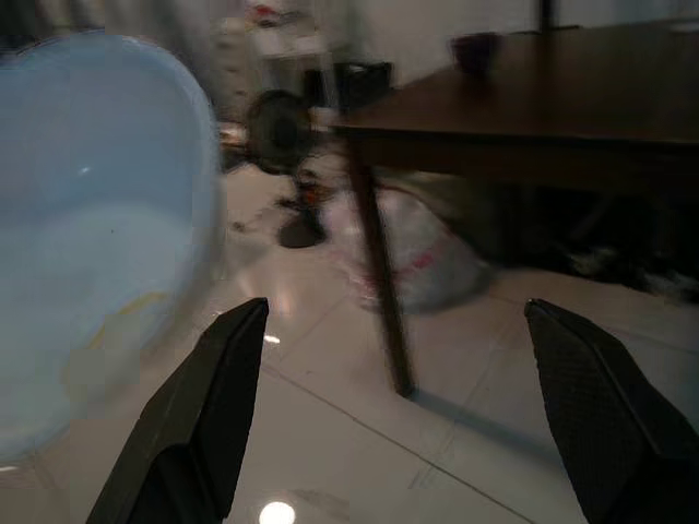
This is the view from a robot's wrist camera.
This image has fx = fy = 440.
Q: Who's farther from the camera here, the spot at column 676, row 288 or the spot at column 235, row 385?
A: spot at column 676, row 288
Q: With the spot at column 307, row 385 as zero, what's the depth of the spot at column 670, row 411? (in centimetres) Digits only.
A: -108.3
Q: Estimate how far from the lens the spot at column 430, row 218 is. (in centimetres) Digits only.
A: 125.0
